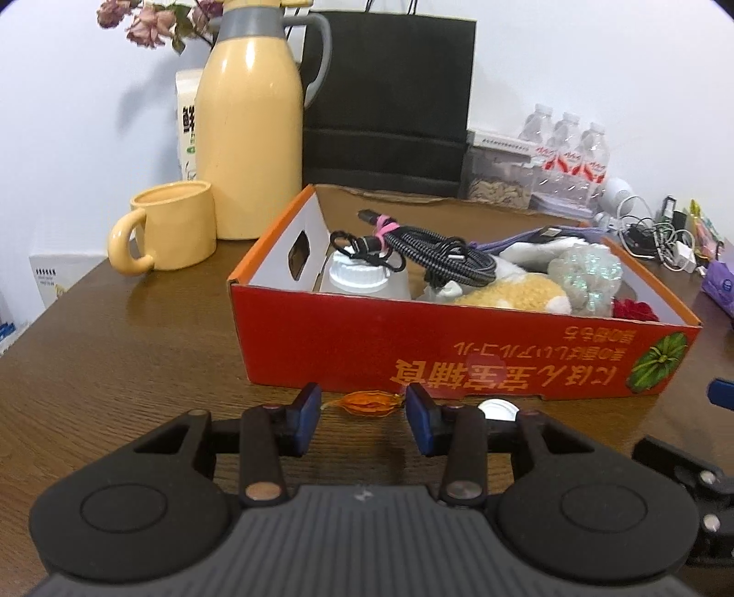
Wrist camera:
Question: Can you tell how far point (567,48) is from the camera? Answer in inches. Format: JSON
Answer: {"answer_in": 16.8}

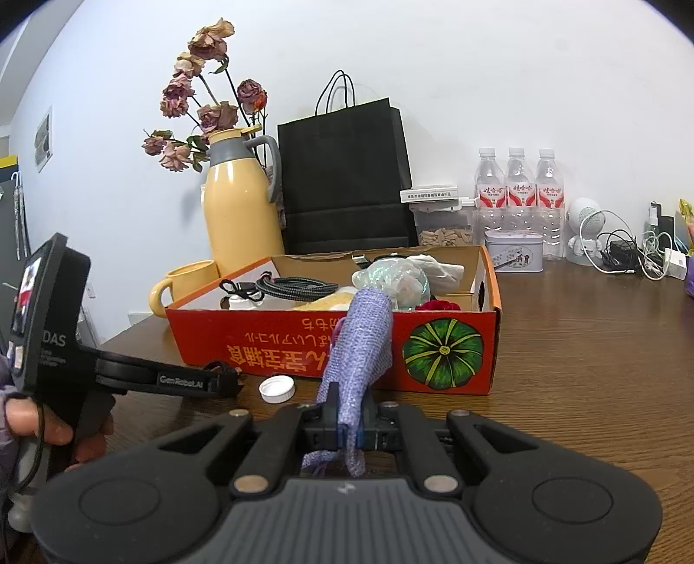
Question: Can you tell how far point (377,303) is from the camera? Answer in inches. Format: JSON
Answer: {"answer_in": 6.1}

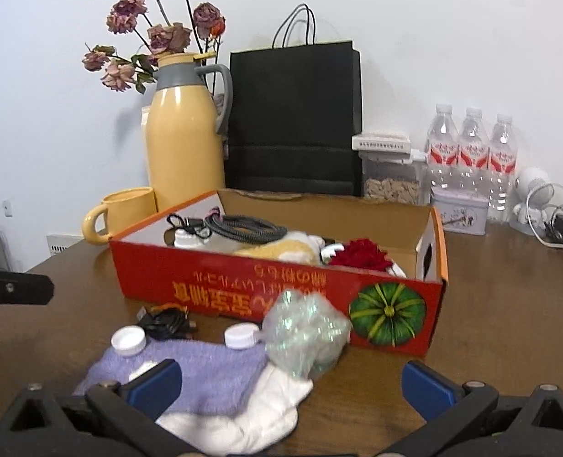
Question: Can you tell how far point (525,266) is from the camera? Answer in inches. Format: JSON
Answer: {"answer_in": 15.9}

